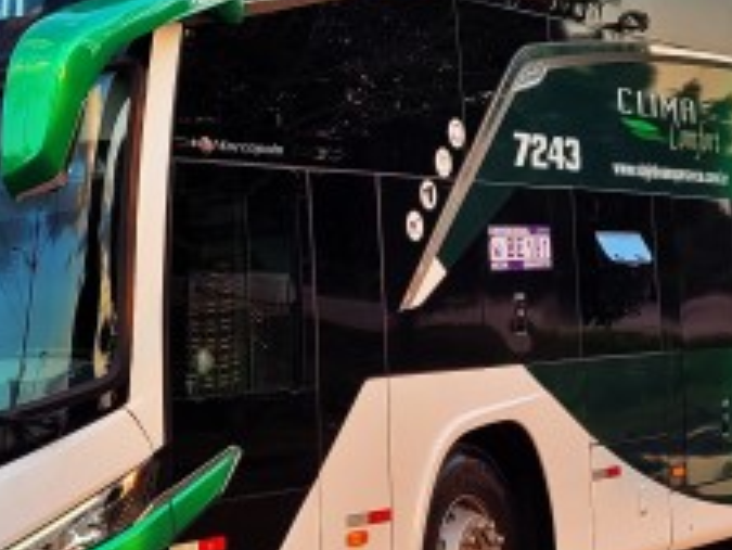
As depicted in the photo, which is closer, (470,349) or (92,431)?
(92,431)

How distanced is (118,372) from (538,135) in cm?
341

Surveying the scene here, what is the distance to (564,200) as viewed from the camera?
9.49 meters

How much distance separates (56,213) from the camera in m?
6.67

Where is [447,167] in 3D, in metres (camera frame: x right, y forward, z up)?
(0.38, 8.59, 0.51)

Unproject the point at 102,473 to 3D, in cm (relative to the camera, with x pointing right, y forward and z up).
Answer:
(-95, 656, -72)

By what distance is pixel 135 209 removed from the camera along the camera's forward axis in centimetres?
674

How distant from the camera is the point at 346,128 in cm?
792

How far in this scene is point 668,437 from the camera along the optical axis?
1026cm

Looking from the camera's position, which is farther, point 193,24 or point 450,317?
point 450,317

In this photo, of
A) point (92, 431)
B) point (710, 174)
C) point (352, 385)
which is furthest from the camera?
point (710, 174)

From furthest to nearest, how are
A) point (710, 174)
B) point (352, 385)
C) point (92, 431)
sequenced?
point (710, 174), point (352, 385), point (92, 431)

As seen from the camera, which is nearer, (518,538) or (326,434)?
(326,434)

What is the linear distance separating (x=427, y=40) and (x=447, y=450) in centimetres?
192

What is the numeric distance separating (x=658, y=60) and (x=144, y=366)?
4.83 metres

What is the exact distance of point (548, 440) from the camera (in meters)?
9.14

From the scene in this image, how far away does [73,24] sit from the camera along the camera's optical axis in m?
6.09

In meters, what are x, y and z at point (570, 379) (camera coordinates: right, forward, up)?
(1.06, 9.42, -0.54)

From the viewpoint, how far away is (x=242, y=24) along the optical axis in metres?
7.33

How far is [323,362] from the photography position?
7668 mm

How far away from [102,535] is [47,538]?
7.9 inches

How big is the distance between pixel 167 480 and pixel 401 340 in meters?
1.74

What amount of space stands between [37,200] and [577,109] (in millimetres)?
3852
